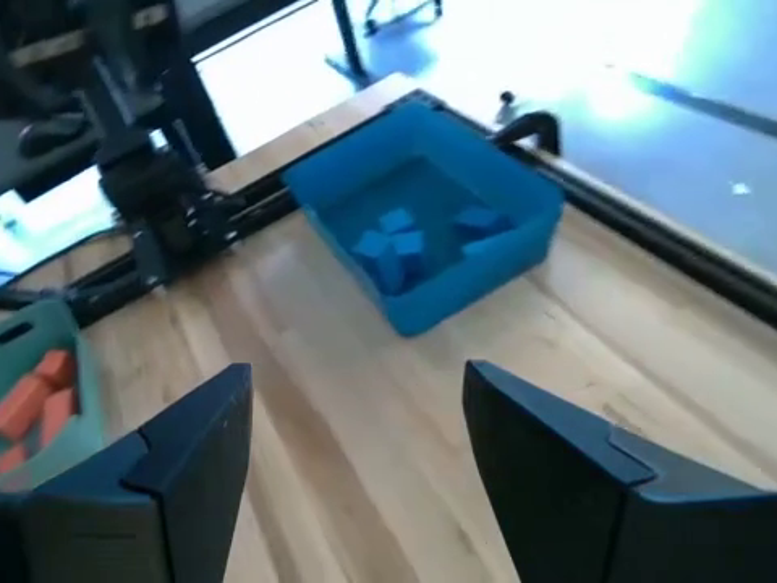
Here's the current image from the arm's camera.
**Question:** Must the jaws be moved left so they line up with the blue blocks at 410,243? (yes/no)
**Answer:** no

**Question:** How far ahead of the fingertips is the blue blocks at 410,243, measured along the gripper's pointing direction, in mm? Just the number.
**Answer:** 402

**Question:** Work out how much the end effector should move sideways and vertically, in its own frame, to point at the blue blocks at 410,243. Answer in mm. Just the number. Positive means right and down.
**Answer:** (82, 80)

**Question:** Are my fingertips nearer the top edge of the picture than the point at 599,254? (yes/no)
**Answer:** no

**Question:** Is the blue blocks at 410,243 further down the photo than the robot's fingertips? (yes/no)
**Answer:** no

